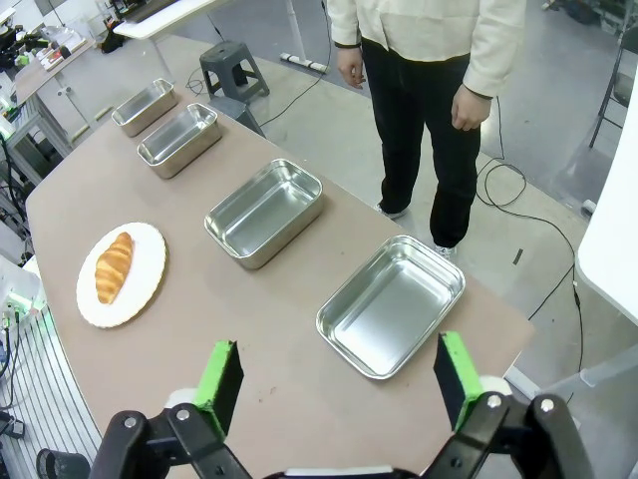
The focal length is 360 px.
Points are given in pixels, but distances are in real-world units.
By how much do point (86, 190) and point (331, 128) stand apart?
156.1 cm

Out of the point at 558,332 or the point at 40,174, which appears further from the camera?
the point at 40,174

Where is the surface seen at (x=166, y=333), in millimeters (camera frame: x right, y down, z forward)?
(-249, 141, 539)

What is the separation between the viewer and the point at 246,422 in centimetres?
44.6

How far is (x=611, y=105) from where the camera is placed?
181.3 cm

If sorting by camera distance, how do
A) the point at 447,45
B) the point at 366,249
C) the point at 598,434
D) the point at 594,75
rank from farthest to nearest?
the point at 594,75, the point at 598,434, the point at 447,45, the point at 366,249

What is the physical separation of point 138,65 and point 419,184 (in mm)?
3192

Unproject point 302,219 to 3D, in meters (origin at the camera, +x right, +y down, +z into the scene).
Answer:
(-0.027, -0.044, 0.563)

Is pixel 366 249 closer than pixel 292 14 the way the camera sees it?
Yes

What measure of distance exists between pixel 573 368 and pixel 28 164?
3.04 metres

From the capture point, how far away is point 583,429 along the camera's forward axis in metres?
0.98

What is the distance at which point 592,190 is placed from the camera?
4.935 ft

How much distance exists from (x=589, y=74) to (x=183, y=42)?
151.24 inches

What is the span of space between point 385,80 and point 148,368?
35.72 inches

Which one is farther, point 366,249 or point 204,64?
point 204,64

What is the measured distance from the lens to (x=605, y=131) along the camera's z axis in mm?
1697

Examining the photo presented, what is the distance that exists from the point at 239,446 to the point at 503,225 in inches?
58.77

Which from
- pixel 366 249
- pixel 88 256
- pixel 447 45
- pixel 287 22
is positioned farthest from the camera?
pixel 287 22

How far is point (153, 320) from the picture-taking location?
1.825 feet

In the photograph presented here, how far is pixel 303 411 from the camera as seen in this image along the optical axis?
0.44 metres

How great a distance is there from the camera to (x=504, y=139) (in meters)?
1.79

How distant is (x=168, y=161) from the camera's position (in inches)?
27.20

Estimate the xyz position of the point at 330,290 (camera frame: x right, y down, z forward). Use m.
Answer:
(0.016, 0.065, 0.529)
